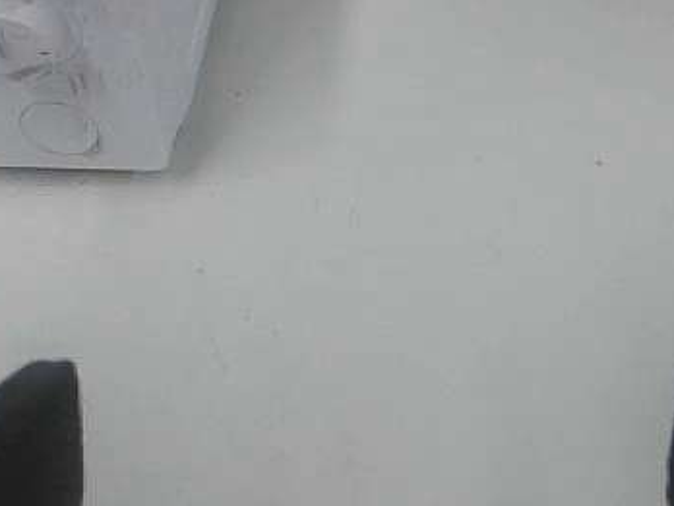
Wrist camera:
What's the range from the camera to the round button at pixel [57, 126]? Report lengths in mm. Tell me briefly.
Answer:
The camera is 450 mm from the round button at pixel [57, 126].
gripper aperture needed for the round button at pixel [57, 126]? Report lengths in mm. Tell me briefly.
Answer:
35 mm
